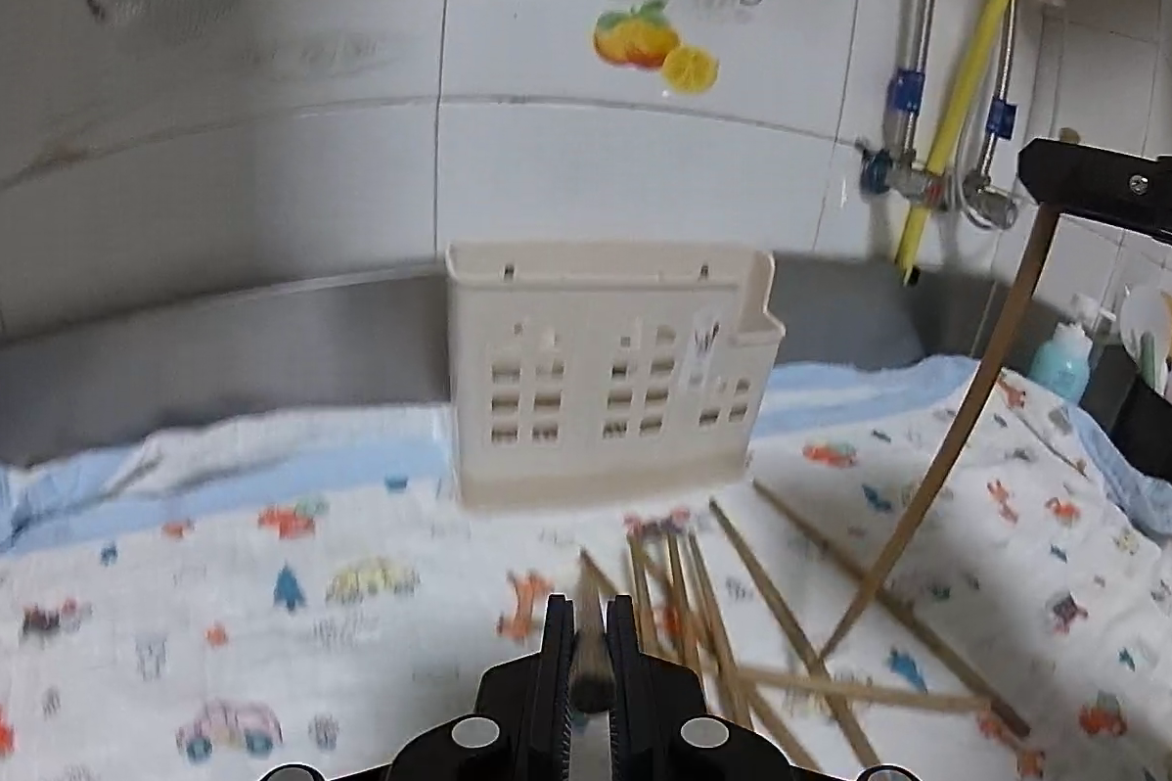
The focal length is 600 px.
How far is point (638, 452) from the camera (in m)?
0.354
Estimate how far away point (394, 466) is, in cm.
37.4
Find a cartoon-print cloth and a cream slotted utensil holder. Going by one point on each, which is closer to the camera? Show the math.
Cartoon-print cloth: pixel (213, 631), depth ≈ 25.4 cm
Cream slotted utensil holder: pixel (605, 387), depth ≈ 31.9 cm
Depths: 25.4 < 31.9
Answer: cartoon-print cloth
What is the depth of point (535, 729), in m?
0.079
